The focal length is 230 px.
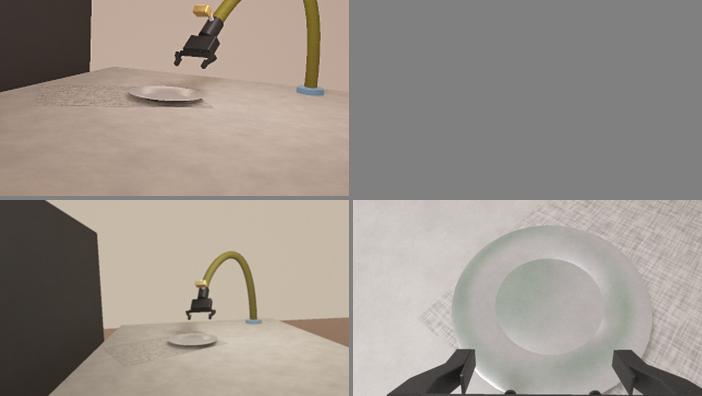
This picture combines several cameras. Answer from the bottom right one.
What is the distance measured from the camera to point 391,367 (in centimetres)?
23.0

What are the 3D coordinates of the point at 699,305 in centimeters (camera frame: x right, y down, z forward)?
(18.5, 0.7, 24.5)

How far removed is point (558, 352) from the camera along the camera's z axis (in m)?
0.22

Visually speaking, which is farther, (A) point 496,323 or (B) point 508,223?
(B) point 508,223

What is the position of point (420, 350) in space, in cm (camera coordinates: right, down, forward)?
(-11.1, 5.5, 23.7)

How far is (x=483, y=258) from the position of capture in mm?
273

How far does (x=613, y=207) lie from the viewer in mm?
324

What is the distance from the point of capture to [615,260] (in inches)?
10.33

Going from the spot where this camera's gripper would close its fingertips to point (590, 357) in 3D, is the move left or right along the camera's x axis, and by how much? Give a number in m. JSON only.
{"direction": "right", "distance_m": 0.049}

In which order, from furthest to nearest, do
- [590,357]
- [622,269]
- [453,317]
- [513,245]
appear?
[513,245], [622,269], [453,317], [590,357]

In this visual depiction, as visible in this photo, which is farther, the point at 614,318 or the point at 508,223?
the point at 508,223

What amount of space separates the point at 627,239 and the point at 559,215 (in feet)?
0.32

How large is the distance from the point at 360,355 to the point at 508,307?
16.3 centimetres

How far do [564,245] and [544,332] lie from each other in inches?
4.49

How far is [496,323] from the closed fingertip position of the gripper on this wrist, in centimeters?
10.9

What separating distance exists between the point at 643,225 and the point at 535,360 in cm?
23.1

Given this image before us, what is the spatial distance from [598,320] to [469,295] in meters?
0.14

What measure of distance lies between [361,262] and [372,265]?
0.02m

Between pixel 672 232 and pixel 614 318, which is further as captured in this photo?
pixel 672 232

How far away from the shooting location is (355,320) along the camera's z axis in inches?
10.13

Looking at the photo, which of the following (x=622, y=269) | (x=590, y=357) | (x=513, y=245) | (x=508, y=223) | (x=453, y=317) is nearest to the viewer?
(x=590, y=357)

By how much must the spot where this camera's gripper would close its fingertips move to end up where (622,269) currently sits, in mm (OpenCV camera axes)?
(98, -70, 115)

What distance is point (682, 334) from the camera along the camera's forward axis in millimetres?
231

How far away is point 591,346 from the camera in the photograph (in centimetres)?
22.3

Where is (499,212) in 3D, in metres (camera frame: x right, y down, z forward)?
(-0.040, -0.125, 0.331)

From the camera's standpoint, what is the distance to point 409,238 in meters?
0.32
